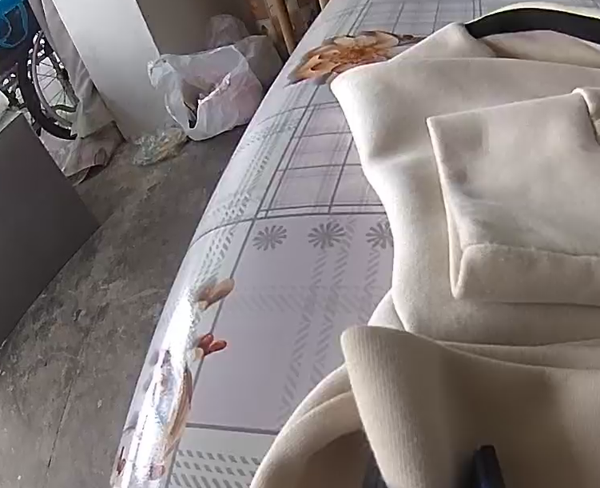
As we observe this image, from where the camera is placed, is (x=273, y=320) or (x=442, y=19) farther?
(x=442, y=19)

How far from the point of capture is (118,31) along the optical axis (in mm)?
1303

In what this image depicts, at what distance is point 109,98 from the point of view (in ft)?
4.829

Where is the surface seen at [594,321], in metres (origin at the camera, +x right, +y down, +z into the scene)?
(0.079, 0.019, 0.115)

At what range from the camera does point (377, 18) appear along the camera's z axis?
37.4 cm

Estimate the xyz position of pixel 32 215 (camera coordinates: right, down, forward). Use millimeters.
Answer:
(-675, -104, 1104)

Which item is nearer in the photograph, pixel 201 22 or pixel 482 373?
pixel 482 373

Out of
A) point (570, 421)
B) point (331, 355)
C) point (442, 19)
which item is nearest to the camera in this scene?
point (570, 421)

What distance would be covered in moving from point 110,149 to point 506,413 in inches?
64.53

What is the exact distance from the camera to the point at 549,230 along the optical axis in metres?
0.127

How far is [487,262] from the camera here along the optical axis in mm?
120

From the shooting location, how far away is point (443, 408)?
100 millimetres

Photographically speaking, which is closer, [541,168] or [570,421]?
[570,421]

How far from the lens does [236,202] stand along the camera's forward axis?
0.786 ft

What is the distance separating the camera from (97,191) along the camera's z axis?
1.426 meters

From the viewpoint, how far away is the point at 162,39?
1.332 meters

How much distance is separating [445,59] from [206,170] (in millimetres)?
1065

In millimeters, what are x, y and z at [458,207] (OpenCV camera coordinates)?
(48, -12, 146)

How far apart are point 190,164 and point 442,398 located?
4.174ft

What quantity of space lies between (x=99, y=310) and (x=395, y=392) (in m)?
1.044

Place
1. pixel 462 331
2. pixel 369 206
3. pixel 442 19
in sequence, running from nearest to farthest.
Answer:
pixel 462 331 < pixel 369 206 < pixel 442 19

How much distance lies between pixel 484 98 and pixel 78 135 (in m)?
1.605

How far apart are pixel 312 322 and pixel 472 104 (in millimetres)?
125
